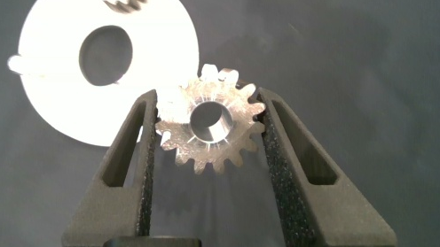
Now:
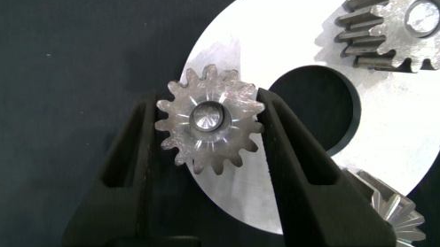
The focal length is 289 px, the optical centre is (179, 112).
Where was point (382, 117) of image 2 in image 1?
[149, 43]
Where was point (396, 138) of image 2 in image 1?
[164, 54]
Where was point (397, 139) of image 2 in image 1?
[165, 54]
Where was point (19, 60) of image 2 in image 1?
out of view
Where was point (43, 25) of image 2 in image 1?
out of view
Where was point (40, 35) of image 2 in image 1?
out of view
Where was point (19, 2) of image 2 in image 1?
out of view
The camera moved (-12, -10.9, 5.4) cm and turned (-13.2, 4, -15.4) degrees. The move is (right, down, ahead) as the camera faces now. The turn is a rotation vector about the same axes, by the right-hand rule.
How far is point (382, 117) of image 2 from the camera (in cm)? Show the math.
Same point in image 1: (149, 43)
Lens distortion: small
Corrected for the turn = (149, 43) rotated by (13.2, -4, 15.4) degrees = (156, -42)
Shift in x = 156 - 382 = -226 px
Pixels from centre = 156 - 179 = -23 px
Depth = (focal length * move right - pixels from centre * move ahead) / shift = (289 * (-12) - (-23) * 5.4) / (-226) = (-3468 - (-124.2)) / (-226) = -3343.8 / (-226) = 14.8 cm
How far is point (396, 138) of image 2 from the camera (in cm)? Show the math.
Same point in image 1: (164, 54)
Lens distortion: small
Corrected for the turn = (164, 54) rotated by (13.2, -4, 15.4) degrees = (169, -25)
Shift in x = 169 - 396 = -227 px
Pixels from centre = 169 - 179 = -10 px
Depth = (focal length * move right - pixels from centre * move ahead) / shift = (289 * (-12) - (-10) * 5.4) / (-227) = (-3468 - (-54)) / (-227) = -3414 / (-227) = 15.0 cm
